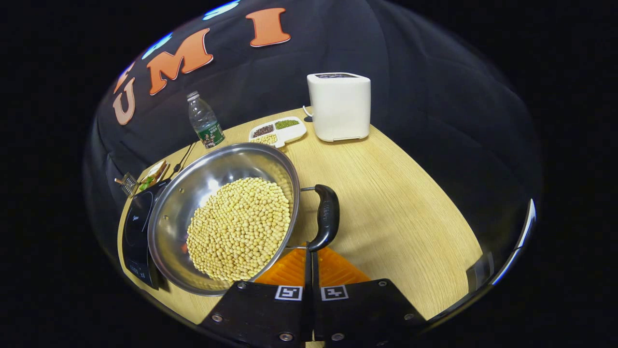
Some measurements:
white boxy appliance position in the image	x=339, y=106
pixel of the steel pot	x=193, y=193
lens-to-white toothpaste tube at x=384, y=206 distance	can't see any white toothpaste tube
